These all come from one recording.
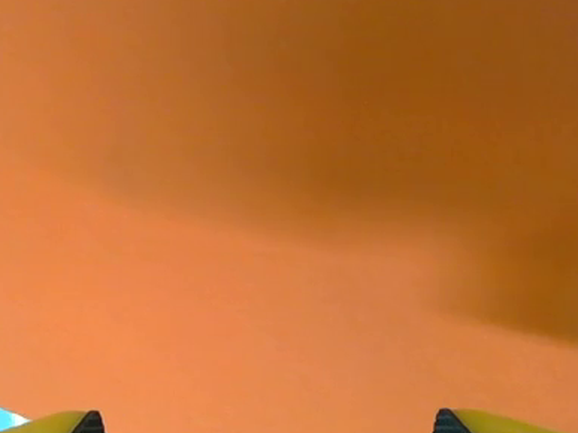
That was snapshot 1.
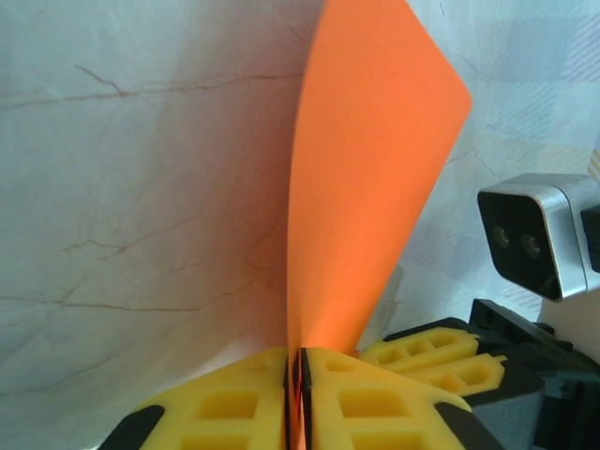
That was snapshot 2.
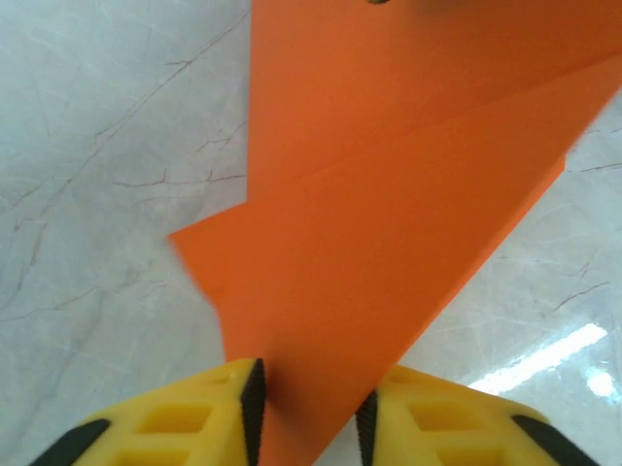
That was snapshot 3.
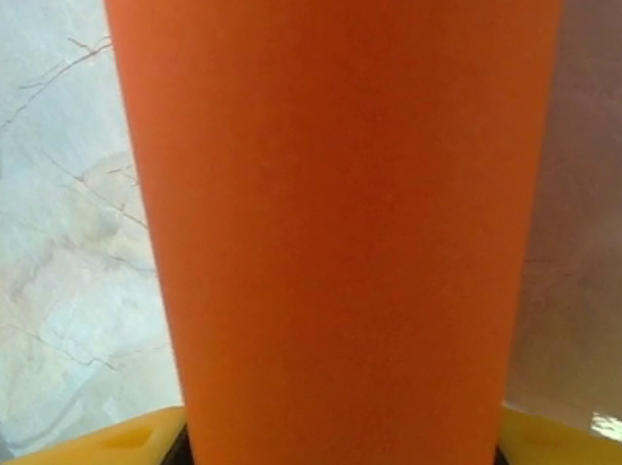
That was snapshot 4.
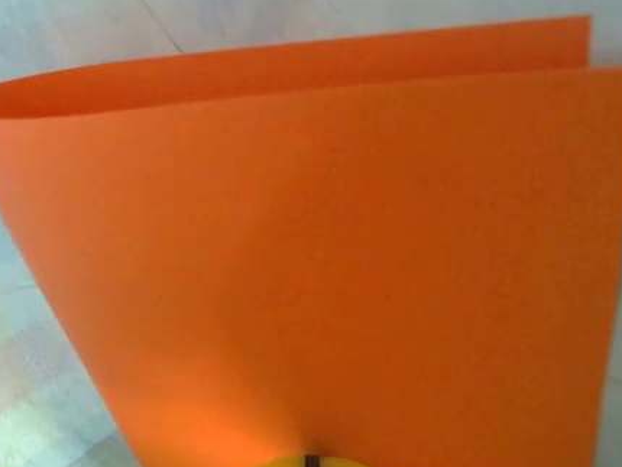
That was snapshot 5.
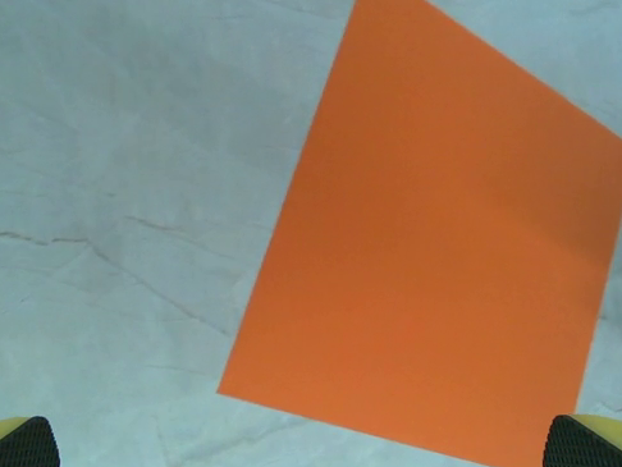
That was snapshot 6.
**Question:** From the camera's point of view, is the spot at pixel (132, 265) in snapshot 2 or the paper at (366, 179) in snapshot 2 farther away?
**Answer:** the paper at (366, 179) in snapshot 2

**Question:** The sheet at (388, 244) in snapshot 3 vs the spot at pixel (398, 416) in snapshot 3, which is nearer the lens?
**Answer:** the spot at pixel (398, 416) in snapshot 3

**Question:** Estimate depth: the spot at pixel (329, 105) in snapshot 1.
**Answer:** around 10.3 cm

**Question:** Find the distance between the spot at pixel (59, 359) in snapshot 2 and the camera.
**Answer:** around 7.0 cm

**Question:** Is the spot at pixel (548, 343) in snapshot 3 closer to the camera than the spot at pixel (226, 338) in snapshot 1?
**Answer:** yes

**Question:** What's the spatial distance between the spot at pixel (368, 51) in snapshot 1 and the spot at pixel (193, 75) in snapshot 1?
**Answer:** around 3.3 cm

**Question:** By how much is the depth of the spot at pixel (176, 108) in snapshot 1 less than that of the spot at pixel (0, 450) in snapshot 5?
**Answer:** 14.0 cm

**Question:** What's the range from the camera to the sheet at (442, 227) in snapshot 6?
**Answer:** around 23.1 cm

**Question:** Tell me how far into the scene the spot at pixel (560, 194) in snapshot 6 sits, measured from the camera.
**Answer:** around 26.5 cm

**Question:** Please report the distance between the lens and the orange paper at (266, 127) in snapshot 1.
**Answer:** around 10.9 cm

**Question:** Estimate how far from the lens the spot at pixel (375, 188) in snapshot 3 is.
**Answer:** around 9.3 cm

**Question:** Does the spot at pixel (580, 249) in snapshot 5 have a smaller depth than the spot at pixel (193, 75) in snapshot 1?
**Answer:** yes

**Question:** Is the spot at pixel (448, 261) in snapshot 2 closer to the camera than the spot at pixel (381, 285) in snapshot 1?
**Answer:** no

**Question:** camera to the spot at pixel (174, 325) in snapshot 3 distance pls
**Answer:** around 11.6 cm

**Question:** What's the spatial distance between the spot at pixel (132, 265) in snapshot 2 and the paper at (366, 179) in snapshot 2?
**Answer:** around 7.7 cm

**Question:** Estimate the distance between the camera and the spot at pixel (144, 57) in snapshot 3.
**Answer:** around 12.4 cm

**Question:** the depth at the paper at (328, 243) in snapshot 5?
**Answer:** around 6.5 cm

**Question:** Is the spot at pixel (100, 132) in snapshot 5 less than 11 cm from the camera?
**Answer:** yes

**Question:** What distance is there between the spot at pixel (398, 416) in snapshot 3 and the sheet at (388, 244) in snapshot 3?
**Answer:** around 3.7 cm

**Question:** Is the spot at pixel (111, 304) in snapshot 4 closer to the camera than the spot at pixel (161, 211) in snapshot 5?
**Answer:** no

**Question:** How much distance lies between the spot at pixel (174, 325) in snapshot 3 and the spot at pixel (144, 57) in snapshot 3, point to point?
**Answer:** around 8.7 cm

